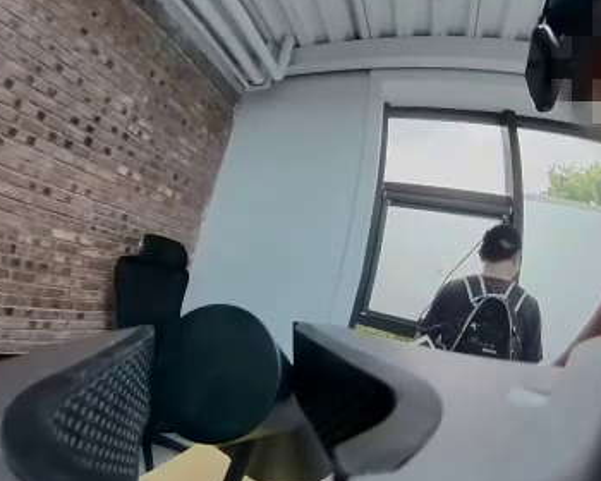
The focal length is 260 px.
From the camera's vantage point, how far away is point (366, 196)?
164.0 centimetres

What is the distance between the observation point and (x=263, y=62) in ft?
4.842

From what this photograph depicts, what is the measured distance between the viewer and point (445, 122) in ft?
6.090

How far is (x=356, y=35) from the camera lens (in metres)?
1.619

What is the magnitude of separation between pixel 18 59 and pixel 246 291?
1776 mm

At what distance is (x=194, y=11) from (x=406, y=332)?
7.742ft

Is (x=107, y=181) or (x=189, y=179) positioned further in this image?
(x=189, y=179)

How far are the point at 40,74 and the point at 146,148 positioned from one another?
691mm

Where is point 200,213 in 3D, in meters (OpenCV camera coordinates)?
(-0.732, -0.188, 1.802)

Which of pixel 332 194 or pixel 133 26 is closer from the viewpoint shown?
pixel 133 26

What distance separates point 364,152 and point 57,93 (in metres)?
1.761

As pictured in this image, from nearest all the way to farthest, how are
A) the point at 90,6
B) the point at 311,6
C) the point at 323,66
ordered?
the point at 90,6 < the point at 311,6 < the point at 323,66

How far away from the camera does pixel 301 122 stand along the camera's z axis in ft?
6.008

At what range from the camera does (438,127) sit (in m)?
1.863

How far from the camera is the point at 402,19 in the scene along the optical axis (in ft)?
4.633

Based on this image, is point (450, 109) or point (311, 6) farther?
point (450, 109)

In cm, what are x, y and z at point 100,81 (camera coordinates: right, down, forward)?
(-91.5, -75.8, 83.4)

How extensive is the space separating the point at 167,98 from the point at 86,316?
1375mm

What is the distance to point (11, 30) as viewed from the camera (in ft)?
1.216

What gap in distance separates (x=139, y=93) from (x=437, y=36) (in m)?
1.991

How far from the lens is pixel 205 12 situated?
1067 millimetres

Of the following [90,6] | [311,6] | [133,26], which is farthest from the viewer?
[311,6]

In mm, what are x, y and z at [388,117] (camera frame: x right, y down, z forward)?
(729, -920, 1931)
